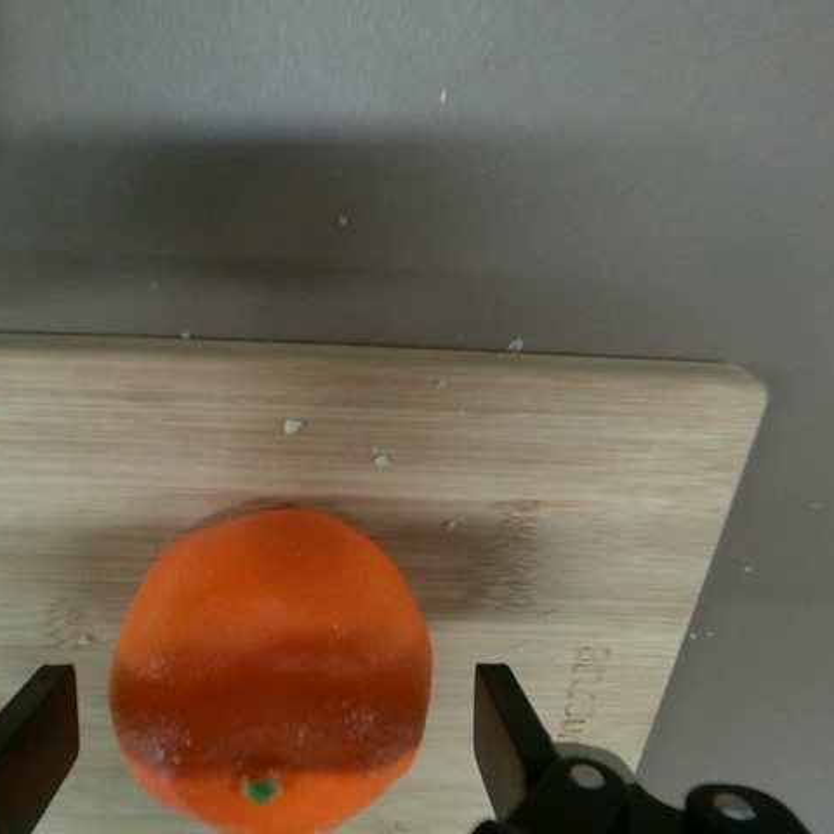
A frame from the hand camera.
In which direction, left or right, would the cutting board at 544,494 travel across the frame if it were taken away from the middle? Right
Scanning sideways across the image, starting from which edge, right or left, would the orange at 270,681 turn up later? Right
